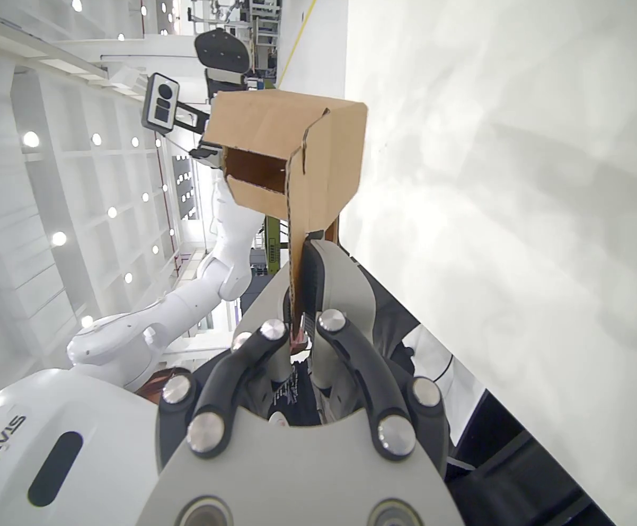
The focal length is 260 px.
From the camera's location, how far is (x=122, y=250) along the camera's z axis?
5.197 metres

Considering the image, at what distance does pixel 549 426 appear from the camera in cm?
20.9

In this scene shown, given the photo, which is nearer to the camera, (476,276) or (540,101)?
(540,101)

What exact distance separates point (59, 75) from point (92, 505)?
625.6 centimetres

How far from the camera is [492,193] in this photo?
0.815 ft

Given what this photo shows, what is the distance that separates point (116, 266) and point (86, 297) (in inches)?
35.87

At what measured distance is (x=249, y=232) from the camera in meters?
0.540

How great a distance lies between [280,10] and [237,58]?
5.185 m

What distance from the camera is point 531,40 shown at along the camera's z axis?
0.188m

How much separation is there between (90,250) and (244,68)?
5.892 meters

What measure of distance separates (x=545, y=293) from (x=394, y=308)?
46.9 cm

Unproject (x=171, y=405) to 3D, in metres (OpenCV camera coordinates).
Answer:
(-0.039, 0.037, 0.063)

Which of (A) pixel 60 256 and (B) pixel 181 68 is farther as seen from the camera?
(B) pixel 181 68

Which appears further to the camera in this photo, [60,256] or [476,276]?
[60,256]

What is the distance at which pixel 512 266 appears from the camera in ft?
0.776

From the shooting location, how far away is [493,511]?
1.543ft

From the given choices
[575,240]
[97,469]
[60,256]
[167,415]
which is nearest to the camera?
[167,415]

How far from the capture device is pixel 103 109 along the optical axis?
458.0cm

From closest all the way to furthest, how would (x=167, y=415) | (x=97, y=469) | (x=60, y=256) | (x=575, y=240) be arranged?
(x=167, y=415), (x=575, y=240), (x=97, y=469), (x=60, y=256)

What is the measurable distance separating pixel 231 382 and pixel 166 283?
7306 mm

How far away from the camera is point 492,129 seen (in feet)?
0.786

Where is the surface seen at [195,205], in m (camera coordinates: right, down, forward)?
(-3.213, -1.466, 6.353)

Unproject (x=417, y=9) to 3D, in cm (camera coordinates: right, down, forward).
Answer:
(13.4, -34.4, 31.2)
